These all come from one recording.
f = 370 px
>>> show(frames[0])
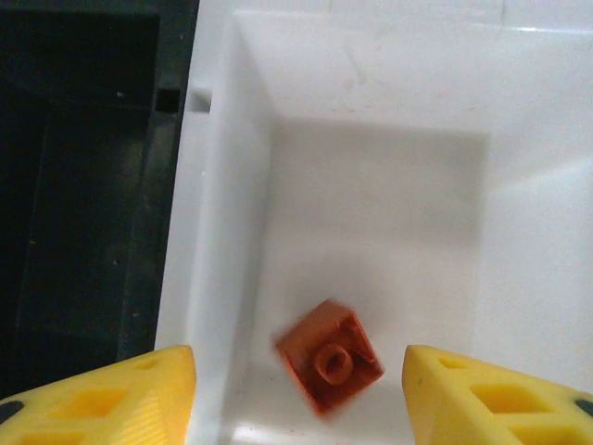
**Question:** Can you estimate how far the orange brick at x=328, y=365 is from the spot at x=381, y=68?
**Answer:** About 111 millimetres

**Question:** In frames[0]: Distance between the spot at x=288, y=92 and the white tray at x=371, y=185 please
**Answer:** About 57 millimetres

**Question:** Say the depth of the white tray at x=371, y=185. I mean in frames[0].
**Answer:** About 167 millimetres

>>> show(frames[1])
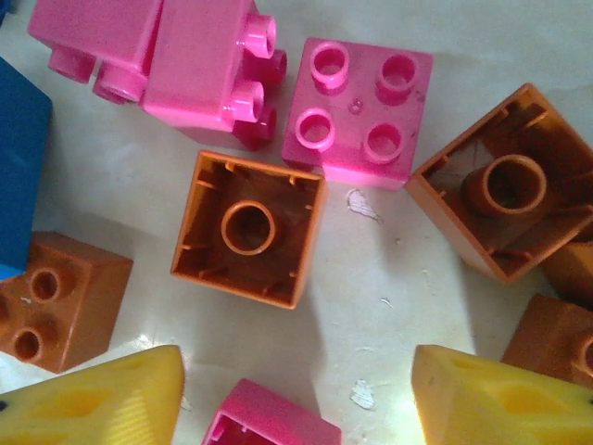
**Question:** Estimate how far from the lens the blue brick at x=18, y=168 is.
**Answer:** About 100 millimetres

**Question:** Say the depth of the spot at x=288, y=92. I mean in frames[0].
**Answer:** About 140 millimetres

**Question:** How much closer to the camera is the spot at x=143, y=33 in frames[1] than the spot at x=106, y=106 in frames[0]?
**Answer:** 99 millimetres

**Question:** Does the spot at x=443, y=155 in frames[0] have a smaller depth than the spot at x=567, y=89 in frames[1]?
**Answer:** No

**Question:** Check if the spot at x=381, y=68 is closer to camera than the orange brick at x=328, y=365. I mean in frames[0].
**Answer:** Yes

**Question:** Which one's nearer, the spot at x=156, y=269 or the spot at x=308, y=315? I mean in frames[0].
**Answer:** The spot at x=156, y=269

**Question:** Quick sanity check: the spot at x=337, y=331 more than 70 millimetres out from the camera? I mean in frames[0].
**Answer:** Yes

